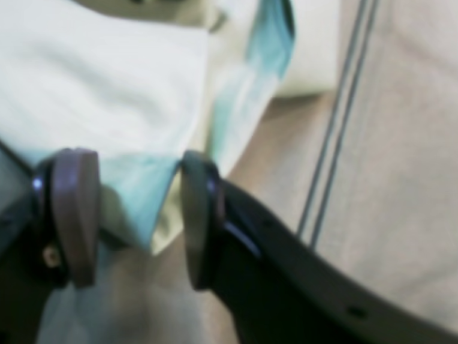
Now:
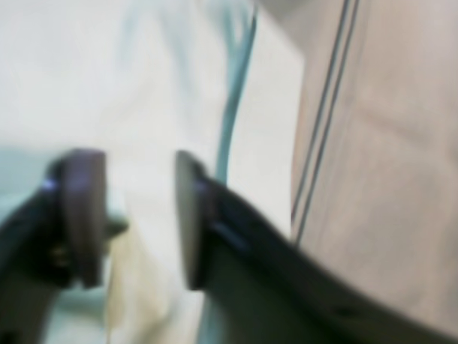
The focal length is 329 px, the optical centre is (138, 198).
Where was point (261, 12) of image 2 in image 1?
out of view
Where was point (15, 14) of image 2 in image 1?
out of view
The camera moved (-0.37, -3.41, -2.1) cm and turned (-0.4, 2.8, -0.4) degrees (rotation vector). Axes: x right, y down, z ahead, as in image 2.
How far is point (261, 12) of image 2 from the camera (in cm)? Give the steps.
Match in image 1: out of view, so can't triangulate
Estimated depth: about 19.3 cm
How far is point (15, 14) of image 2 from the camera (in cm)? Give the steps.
Match in image 1: out of view, so can't triangulate
Estimated depth: about 16.8 cm
